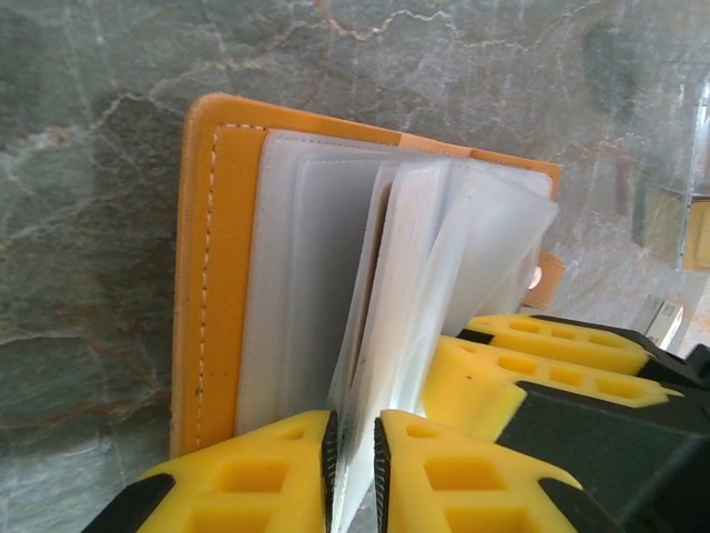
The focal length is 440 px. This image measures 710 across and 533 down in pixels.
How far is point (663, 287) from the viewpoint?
40.2 cm

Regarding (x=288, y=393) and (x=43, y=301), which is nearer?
(x=43, y=301)

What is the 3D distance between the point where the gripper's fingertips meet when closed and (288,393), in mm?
18

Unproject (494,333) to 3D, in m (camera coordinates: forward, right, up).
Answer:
(0.142, 0.047, -0.021)

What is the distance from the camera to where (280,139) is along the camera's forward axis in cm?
8.2

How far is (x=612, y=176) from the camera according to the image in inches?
9.12

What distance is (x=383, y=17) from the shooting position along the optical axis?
10.3cm

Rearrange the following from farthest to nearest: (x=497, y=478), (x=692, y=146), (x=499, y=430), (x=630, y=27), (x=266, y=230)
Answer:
1. (x=692, y=146)
2. (x=630, y=27)
3. (x=499, y=430)
4. (x=266, y=230)
5. (x=497, y=478)

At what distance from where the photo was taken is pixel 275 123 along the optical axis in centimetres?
8.2

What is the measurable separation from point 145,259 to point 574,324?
13.7 cm

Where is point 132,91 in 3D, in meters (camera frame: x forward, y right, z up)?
(0.074, -0.037, 0.030)

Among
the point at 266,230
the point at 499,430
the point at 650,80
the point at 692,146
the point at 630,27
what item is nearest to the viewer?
the point at 266,230

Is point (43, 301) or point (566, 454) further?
point (566, 454)

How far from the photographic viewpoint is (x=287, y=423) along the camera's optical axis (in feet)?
0.269

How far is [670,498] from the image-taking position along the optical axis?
9.9 cm

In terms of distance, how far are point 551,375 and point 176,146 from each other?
0.107 meters

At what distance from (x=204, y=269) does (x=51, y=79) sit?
0.037 metres

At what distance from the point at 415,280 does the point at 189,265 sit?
55 mm

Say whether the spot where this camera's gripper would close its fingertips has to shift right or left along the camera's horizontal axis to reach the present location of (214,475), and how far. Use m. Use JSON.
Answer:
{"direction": "left", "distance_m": 0.022}

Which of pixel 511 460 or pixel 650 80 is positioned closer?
pixel 511 460

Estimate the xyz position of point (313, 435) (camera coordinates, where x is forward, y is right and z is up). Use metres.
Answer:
(0.077, -0.006, -0.030)

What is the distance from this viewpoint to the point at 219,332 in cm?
8.5

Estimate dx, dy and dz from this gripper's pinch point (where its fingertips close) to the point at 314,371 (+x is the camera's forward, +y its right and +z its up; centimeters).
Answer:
(1.2, -1.0, 1.0)

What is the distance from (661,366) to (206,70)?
0.462 ft

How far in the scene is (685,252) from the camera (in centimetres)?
40.1

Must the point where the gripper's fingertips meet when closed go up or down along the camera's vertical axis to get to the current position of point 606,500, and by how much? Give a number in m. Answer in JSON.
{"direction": "down", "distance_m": 0.018}

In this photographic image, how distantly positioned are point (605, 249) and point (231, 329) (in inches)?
9.78
